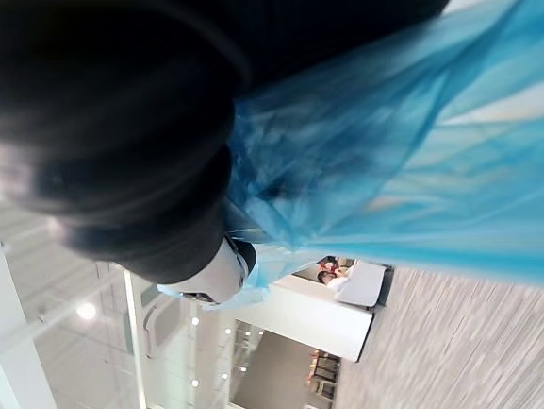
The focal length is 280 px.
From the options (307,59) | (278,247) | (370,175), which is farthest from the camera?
(278,247)

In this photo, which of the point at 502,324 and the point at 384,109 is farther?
the point at 502,324

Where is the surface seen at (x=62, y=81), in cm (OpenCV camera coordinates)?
(-3.1, -1.8, 4.1)

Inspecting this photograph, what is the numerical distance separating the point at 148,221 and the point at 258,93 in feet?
0.13

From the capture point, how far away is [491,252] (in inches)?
4.59

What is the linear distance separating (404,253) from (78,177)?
123mm

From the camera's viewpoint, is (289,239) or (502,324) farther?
(502,324)

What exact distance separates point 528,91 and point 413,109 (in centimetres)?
2.7

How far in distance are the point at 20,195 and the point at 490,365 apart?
187.9 cm

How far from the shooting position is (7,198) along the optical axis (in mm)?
52

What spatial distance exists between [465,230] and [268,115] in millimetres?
95

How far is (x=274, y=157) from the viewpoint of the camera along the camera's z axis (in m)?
0.09

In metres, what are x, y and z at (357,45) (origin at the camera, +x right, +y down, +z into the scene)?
(0.019, -0.035, 0.065)

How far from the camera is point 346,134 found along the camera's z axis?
0.266 ft

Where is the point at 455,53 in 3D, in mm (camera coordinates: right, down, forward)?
(45, -37, 72)

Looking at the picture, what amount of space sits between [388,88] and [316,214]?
0.04 metres

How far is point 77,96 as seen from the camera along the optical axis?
0.141ft

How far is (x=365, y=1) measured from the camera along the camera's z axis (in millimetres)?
54

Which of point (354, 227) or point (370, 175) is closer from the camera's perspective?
point (370, 175)

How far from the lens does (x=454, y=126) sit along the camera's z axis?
7.7 cm

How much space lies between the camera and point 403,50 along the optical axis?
0.07 metres

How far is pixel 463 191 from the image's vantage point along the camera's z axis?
8.0 centimetres

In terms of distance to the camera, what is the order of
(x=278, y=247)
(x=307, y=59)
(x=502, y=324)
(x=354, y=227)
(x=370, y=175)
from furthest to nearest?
1. (x=502, y=324)
2. (x=278, y=247)
3. (x=354, y=227)
4. (x=370, y=175)
5. (x=307, y=59)
